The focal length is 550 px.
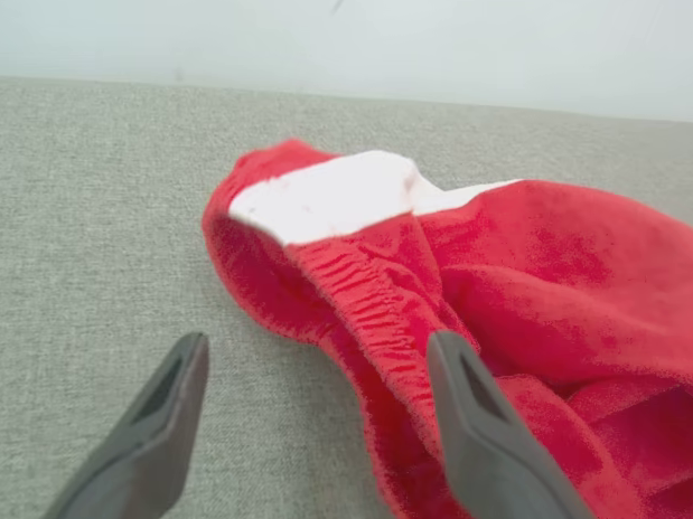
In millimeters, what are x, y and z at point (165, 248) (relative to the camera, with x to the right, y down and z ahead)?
(-67, -4, 199)

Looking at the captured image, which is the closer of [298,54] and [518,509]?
[518,509]

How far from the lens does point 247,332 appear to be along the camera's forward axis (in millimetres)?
181

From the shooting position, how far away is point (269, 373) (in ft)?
0.566

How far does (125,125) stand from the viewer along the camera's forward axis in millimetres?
256

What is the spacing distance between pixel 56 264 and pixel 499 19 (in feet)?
1.478

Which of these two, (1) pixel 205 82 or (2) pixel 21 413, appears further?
(1) pixel 205 82

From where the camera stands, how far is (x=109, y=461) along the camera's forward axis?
72mm

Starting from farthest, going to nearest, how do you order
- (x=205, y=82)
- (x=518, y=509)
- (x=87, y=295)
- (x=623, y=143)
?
(x=205, y=82) > (x=623, y=143) > (x=87, y=295) > (x=518, y=509)

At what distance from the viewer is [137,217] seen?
0.208 meters

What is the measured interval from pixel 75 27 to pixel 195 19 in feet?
0.288

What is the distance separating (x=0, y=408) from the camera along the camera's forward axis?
0.139 m

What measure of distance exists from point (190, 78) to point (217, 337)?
1.120 ft

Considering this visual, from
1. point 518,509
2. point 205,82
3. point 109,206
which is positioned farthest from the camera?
point 205,82

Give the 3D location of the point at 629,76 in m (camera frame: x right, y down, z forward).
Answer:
(0.286, -0.184, 0.589)

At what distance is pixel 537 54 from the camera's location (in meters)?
0.542

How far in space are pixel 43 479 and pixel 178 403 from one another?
7.5 centimetres

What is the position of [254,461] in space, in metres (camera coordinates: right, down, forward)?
(-0.027, 0.058, 0.149)

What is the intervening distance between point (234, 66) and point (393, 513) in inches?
15.95

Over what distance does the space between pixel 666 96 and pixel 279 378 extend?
0.617 meters

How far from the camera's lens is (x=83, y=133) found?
0.242 metres

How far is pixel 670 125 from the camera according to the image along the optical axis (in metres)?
0.466

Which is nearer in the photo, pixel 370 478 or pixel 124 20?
pixel 370 478
